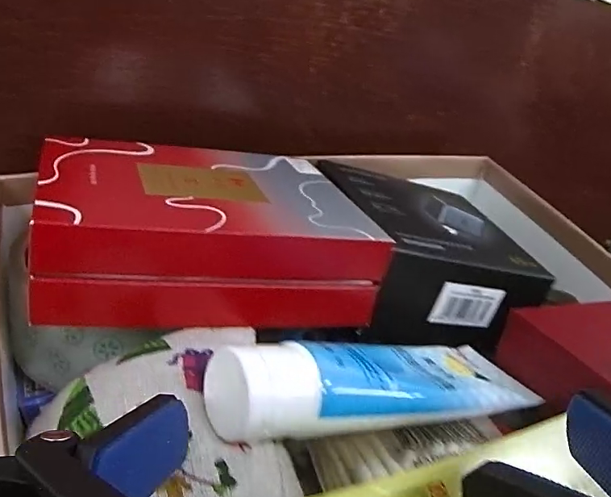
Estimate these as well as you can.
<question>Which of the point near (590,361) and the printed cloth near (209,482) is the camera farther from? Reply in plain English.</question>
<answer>Comparing how far the point near (590,361) and the printed cloth near (209,482) are from the camera, the farther is the point near (590,361).</answer>
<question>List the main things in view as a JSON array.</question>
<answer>["red and grey box", "black box", "blue and white tube", "dark red box", "printed fabric item", "pale green patterned item", "cotton swabs", "yellow packet", "cardboard box"]</answer>
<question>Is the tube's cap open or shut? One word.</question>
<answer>Shut</answer>
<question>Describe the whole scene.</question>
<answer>An open cardboard box holds a mix of items, including a red and grey box, a black box and a blue and white tube. Printed fabric and a yellow packet are also inside. A dark reddish-brown surface is behind it, and the gripper's blue and black fingers show at the bottom.</answer>
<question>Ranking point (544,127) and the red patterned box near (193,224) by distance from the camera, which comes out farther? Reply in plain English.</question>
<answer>Out of point (544,127) and the red patterned box near (193,224), the one further from the camera is point (544,127).</answer>
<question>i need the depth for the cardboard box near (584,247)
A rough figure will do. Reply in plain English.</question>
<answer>The camera is separated from the cardboard box near (584,247) by 13 inches.</answer>
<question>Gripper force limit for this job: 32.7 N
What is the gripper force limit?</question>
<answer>32.7 N</answer>
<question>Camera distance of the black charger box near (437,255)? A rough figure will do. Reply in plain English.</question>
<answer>The camera's distance to the black charger box near (437,255) comes out to 10 inches.</answer>
